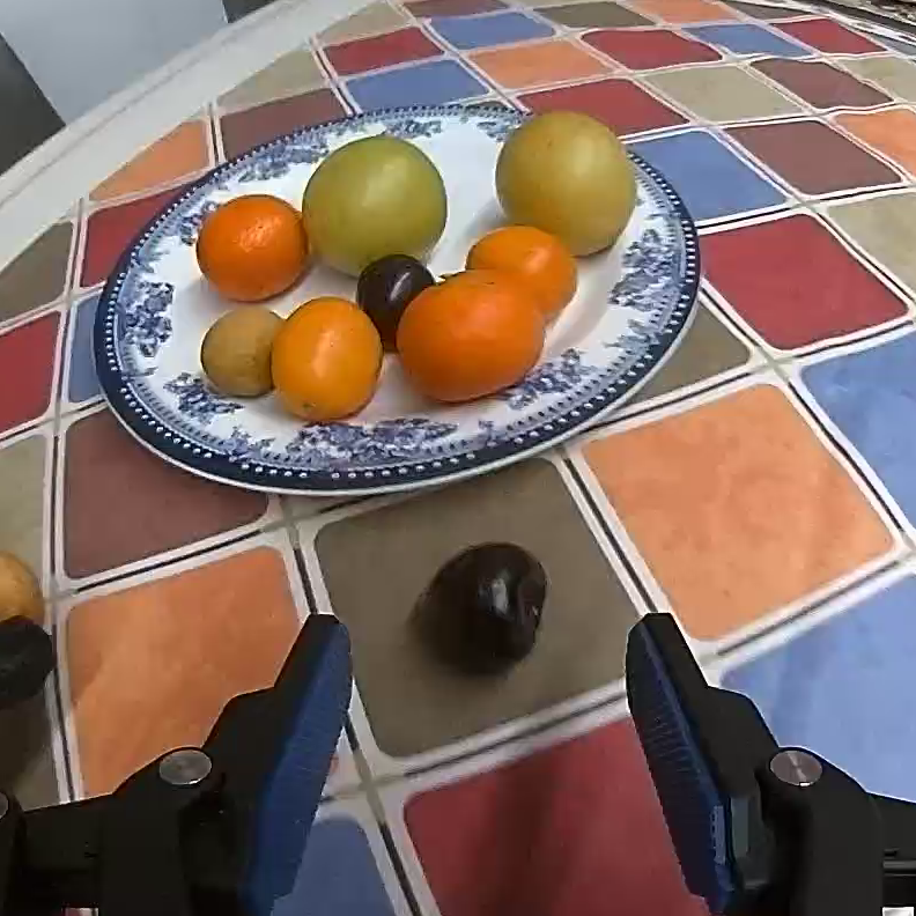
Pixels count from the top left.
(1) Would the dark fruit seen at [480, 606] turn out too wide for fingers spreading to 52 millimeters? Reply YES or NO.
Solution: NO.
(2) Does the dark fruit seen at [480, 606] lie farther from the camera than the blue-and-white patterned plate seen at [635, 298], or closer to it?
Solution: Closer.
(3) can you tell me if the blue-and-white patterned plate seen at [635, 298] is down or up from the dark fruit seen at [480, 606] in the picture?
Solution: Up.
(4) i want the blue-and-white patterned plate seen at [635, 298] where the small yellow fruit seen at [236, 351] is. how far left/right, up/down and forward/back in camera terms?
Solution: Left by 120 millimeters; down by 18 millimeters; back by 19 millimeters.
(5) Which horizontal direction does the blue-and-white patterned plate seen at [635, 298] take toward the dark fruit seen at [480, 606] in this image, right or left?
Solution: Left.
